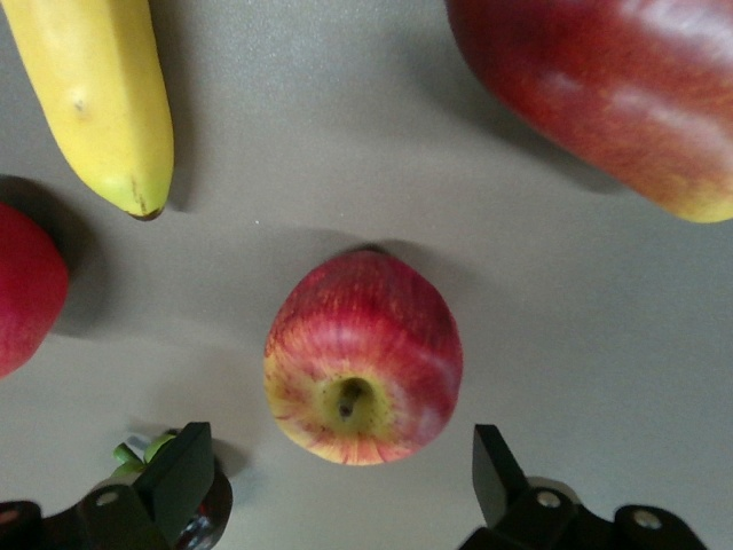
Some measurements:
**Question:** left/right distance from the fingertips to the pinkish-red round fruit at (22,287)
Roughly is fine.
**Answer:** 5in to the left.

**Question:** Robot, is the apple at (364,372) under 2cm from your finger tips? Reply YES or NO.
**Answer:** NO.

